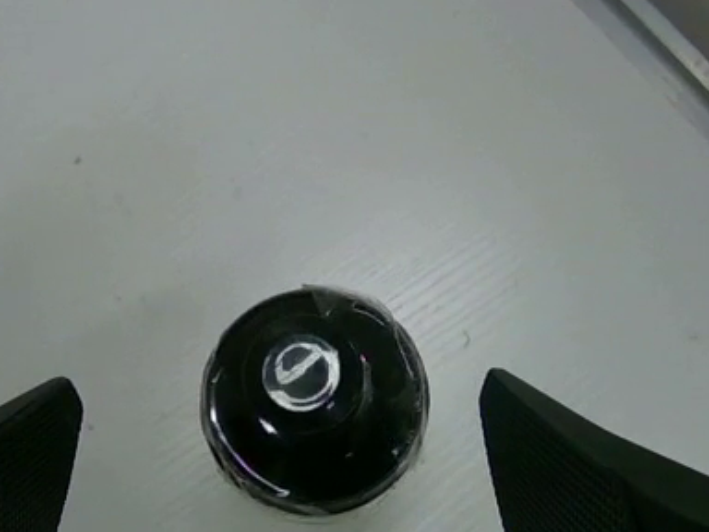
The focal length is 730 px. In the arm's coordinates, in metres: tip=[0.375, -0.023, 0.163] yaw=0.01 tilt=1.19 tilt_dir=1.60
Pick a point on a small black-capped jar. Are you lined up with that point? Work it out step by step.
Small black-capped jar: pixel (312, 392)
Where the gripper would land, going straight down: (281, 397)
Error right in the picture ≈ 0.007 m
Error up in the picture ≈ 0.001 m
Picture right, in the arm's axes = (cos(yaw), sin(yaw)) = (cos(0.01), sin(0.01)) = (1.000, 0.010)
Picture up, in the arm's axes = (-sin(yaw), cos(yaw)) = (-0.010, 1.000)
Move = error right · picture right + error up · picture up = 0.007 · (1.000, 0.010) + 0.001 · (-0.010, 1.000) = (0.007, 0.001) m
Target = tip + move = (0.375, -0.023) + (0.007, 0.001) = (0.382, -0.022) m
Length of the move = √(0.007² + 0.001²) = 0.007 m
Lined up (within 0.02 m)? 0.007 < 0.02, so yes
